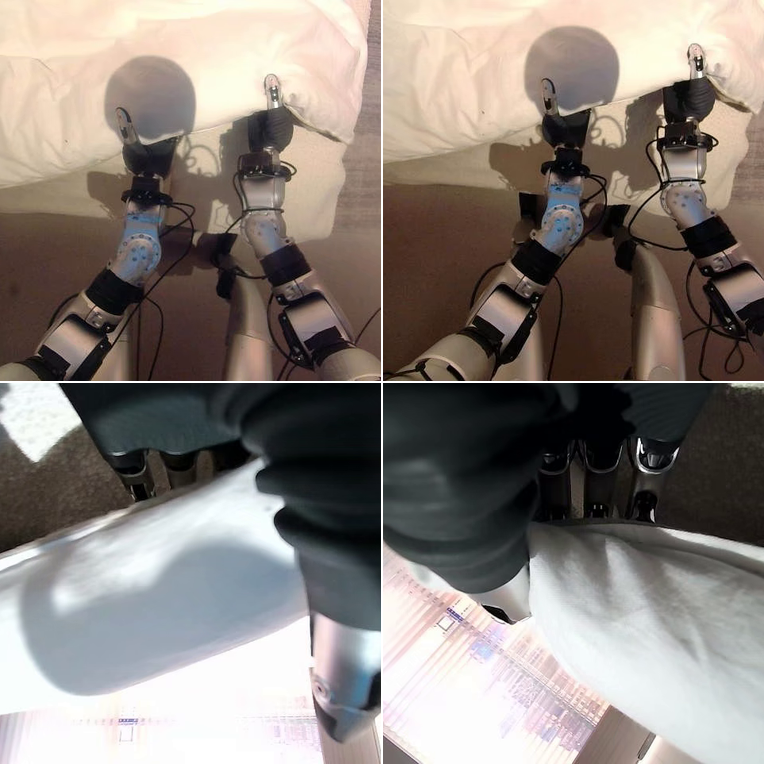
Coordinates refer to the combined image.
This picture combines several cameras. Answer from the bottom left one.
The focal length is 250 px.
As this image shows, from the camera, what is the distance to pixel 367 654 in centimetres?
6.6

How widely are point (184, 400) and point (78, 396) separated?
0.030 metres

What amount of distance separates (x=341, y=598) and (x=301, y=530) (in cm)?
2.0

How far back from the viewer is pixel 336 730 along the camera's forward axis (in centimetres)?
8.5

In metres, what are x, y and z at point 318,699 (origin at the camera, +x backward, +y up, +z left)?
(-0.084, -0.044, -0.044)

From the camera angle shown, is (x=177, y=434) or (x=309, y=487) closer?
(x=309, y=487)

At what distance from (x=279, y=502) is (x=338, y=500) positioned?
0.106 feet

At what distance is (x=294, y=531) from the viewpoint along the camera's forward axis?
64 mm

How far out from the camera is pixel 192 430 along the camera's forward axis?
0.074m

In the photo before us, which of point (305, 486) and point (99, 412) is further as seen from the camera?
point (99, 412)

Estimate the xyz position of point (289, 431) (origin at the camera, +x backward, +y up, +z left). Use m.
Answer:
(-0.052, 0.028, -0.020)

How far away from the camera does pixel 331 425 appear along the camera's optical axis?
1.84 inches

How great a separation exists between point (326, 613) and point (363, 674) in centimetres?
2.1

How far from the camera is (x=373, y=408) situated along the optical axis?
0.043 meters

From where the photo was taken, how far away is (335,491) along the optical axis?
51 millimetres

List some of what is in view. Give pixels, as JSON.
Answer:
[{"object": "cloth", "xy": [152, 597]}]

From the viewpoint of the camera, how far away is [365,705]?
0.245 ft
